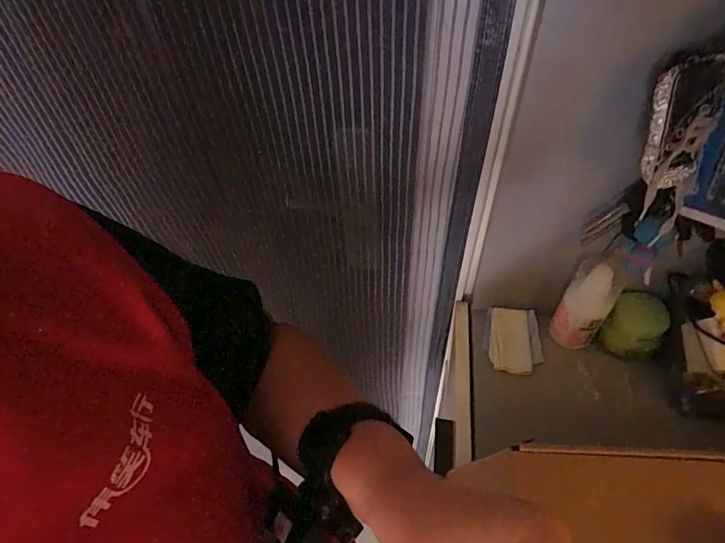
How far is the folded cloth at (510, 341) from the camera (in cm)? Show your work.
Edge pixels: (515, 308), (515, 374)
Real size ~ 7.8 cm
Apparent size = 374 - 308 = 66 px
Focal length ~ 420 px
Depth = focal length * real size / apparent size = 420 * 7.8 / 66 = 49.6 cm
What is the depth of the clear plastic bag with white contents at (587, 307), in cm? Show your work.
Edge pixels: (613, 255), (562, 347)
Real size ~ 11.2 cm
Apparent size = sqrt((613 - 562)**2 + (347 - 255)**2) = 105 px
Depth = focal length * real size / apparent size = 420 * 11.2 / 105 = 44.8 cm
